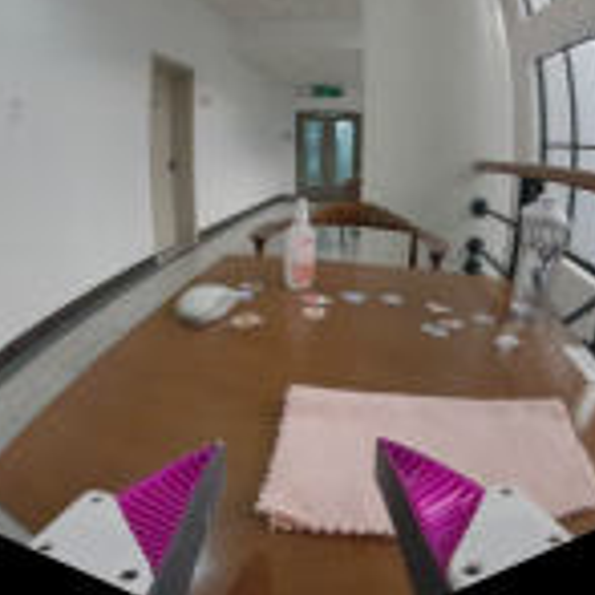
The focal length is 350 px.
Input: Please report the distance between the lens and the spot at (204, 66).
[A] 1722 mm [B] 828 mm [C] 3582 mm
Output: [C]
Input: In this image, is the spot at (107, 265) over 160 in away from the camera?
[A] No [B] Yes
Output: [A]
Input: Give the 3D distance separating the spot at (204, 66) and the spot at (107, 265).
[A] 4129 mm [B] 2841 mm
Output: [B]
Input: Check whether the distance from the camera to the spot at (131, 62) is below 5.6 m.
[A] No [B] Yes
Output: [B]
